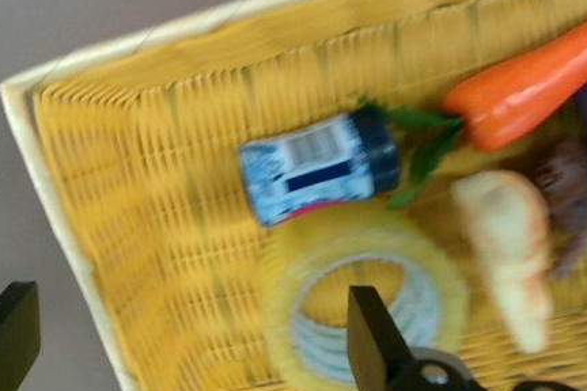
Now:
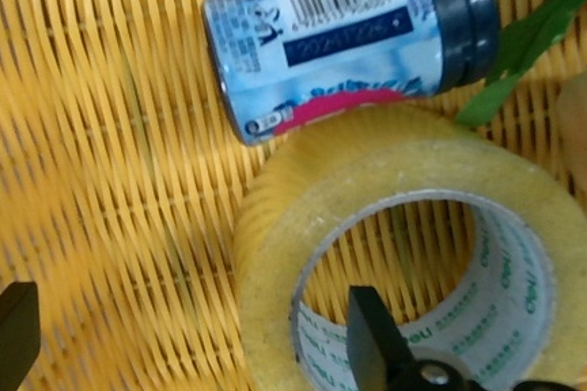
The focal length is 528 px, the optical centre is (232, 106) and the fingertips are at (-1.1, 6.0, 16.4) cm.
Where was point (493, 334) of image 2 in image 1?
[412, 329]
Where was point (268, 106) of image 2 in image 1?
[277, 212]
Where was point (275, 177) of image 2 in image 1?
[280, 245]
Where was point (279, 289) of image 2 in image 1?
[284, 309]
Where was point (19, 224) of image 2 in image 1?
[130, 272]
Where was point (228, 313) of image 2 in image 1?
[252, 319]
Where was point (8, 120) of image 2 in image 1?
[122, 211]
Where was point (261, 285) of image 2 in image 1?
[274, 307]
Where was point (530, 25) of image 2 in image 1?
[427, 150]
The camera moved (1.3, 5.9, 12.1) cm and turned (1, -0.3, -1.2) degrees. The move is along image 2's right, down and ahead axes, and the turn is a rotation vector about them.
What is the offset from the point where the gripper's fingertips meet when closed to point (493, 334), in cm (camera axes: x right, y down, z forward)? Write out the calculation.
Same point in image 1: (412, 329)
Lens distortion: small
With the camera's turn undone = (412, 329) rotated by (-1, 0.3, 1.2) degrees = (412, 344)
Shift in x = 412 - 493 = -81 px
Pixels from centre = 412 - 232 = 180 px
Depth = (focal length × move right - pixels from centre × move ahead) / shift = (528 × 1.3 - 180 × 12.1) / (-81) = (686.4 - 2178) / (-81) = -1491.6 / (-81) = 18.4 cm
Right of the camera ≈ 9.2 cm
Down from the camera ≈ 8.1 cm
Offset = (right, down, depth) - fingertips = (9.2, 8.1, 18.4) - (-1.1, 6.0, 16.4) = (10.3, 2.1, 2.0) cm
Between the fingers? no
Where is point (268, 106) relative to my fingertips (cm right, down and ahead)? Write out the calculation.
Same point in image 1: (277, 212)
Lens distortion: small
With the camera's turn undone = (277, 212) rotated by (-1, 0.3, 1.2) degrees = (278, 223)
Shift in y = 223 - 106 = 117 px
Pixels from centre = 223 - 106 = 117 px
Depth = (focal length × move down - pixels from centre × move ahead) / shift = (528 × 5.9 - 117 × 12.1) / 117 = (3115.2 - 1415.7) / 117 = 1699.5 / 117 = 14.5 cm
Right of the camera = (x - centre x) × depth / focal length = (268 - 232) × 14.5 / 528 = 1.0 cm
Down from the camera = (y - centre y) × depth / focal length = (106 - 106) × 14.5 / 528 = 0.0 cm
Offset = (right, down, depth) - fingertips = (1.0, 0.0, 14.5) - (-1.1, 6.0, 16.4) = (2.1, -6.0, -1.9) cm
Between the fingers? no
